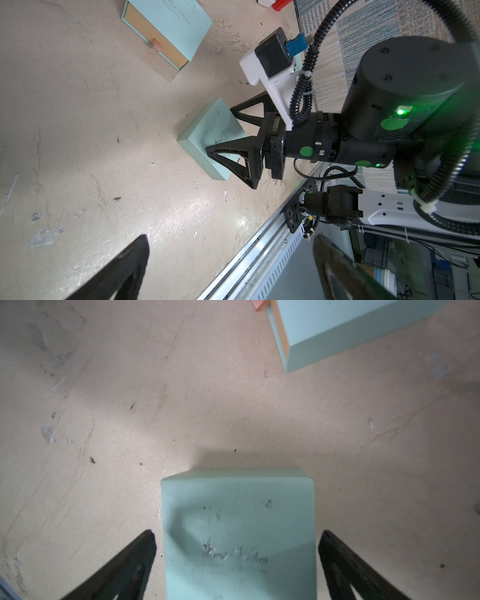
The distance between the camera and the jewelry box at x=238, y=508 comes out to 9.6 cm.
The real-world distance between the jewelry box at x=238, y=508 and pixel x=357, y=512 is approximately 8.7 cm.
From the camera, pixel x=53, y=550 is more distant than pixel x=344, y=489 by 5.9 cm.
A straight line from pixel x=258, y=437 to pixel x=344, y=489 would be 7.1 cm long.
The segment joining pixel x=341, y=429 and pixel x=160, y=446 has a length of 14.4 cm.
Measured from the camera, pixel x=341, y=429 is 11.9 cm away.
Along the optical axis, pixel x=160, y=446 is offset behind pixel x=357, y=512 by 3.0 cm.
